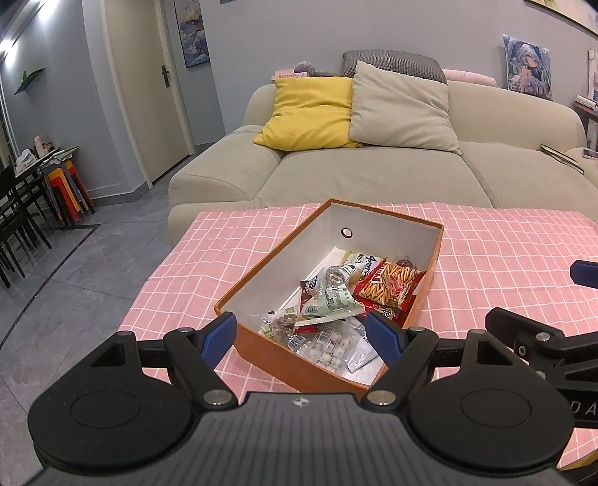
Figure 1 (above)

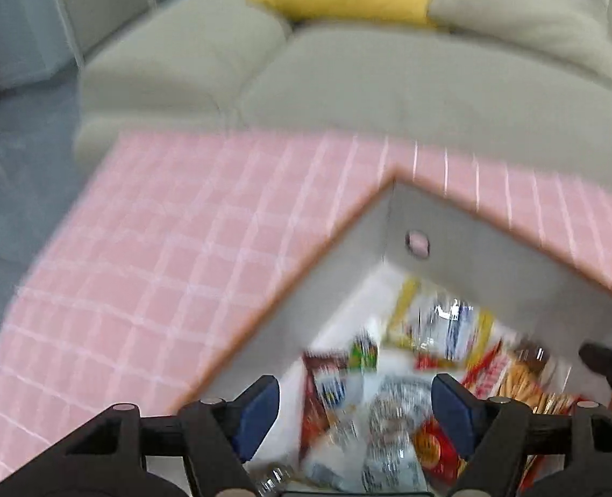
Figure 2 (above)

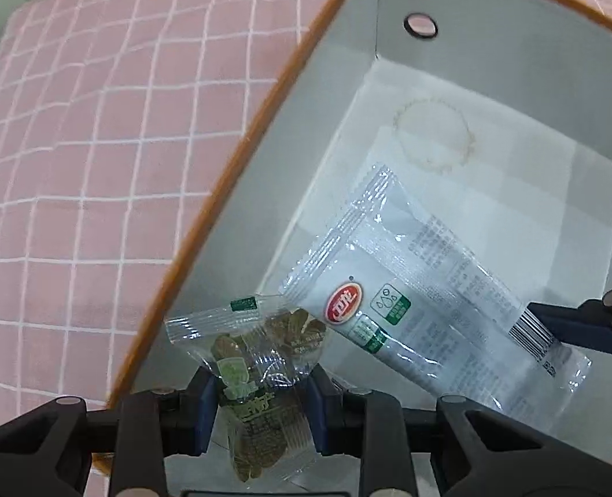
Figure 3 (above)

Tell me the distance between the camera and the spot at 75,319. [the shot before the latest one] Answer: 34.9 cm
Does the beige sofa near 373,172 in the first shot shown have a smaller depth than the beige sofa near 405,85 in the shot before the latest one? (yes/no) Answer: No
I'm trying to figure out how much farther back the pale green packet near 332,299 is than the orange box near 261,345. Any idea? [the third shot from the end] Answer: 5.3 cm
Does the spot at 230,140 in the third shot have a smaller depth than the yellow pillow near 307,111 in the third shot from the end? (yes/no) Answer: Yes
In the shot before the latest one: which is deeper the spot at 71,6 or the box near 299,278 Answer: The spot at 71,6
